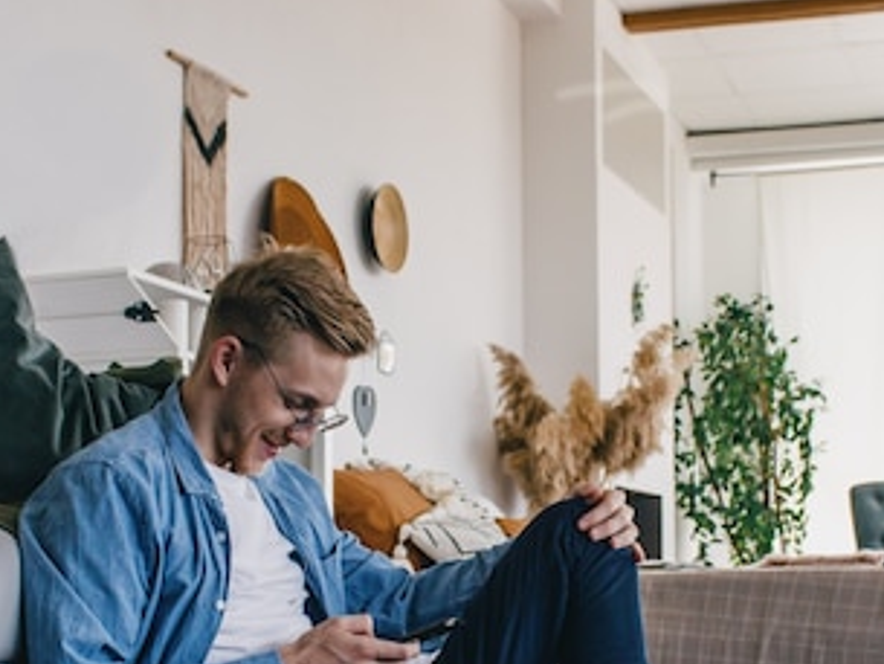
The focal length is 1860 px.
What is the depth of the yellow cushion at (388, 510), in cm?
503.9
